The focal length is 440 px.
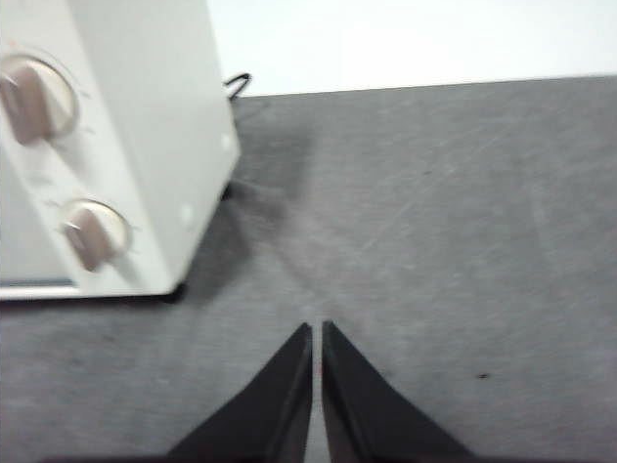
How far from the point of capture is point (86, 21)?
196mm

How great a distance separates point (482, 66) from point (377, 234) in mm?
428

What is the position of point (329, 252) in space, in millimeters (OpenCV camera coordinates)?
(16, 16, 343)

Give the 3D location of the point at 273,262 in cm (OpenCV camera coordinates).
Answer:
(-2.7, 2.4, 33.8)

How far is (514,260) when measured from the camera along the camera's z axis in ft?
1.026

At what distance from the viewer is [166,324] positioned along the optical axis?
293mm

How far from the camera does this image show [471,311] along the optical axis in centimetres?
27.7

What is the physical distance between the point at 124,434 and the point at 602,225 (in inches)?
13.98

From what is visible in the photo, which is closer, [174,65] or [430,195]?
[174,65]

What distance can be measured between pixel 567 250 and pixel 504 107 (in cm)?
29.9

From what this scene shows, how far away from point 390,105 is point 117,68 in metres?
0.448

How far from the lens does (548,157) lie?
435mm

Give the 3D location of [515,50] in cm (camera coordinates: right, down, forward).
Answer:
(29.6, -25.9, 62.8)

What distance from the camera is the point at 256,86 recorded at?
26.88 inches

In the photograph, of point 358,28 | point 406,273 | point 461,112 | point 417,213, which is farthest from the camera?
point 358,28

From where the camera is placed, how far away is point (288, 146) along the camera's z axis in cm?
52.0

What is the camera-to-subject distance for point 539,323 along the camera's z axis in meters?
0.263

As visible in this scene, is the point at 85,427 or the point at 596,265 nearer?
the point at 85,427

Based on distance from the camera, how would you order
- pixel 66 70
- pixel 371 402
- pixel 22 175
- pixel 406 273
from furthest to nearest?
pixel 406 273
pixel 22 175
pixel 66 70
pixel 371 402

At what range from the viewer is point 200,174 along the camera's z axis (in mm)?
325

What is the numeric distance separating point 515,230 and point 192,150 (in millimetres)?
250

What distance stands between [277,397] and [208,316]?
0.223 meters

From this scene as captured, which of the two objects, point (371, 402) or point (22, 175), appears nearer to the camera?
point (371, 402)
